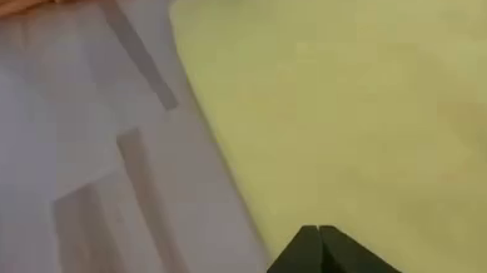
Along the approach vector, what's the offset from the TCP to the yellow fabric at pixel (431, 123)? 10.2 cm
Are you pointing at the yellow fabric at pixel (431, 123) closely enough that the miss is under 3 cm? nope
